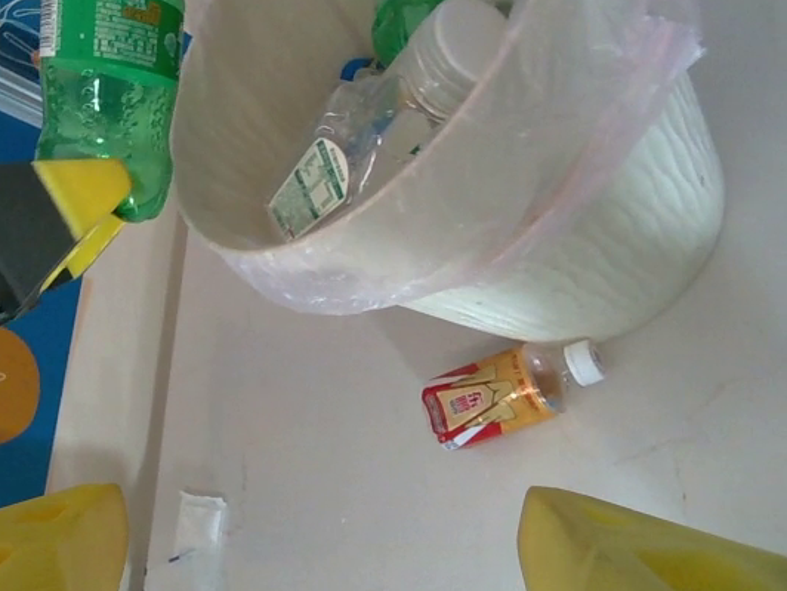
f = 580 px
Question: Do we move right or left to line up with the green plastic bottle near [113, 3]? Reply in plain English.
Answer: left

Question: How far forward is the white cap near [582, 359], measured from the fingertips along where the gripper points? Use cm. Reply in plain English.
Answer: Estimated 27.6 cm.

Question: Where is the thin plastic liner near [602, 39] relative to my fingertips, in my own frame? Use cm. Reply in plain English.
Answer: Looks like 9.8 cm right, 6.5 cm up and 15.4 cm forward.

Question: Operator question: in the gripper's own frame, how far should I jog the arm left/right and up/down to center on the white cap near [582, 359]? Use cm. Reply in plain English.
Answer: Aligning the claw with the white cap near [582, 359] in gripper coordinates takes 18.1 cm right and 14.1 cm down.

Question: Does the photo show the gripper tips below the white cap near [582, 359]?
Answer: Yes.

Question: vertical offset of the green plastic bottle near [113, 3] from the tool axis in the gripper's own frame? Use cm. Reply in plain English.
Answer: Move 7.7 cm up.

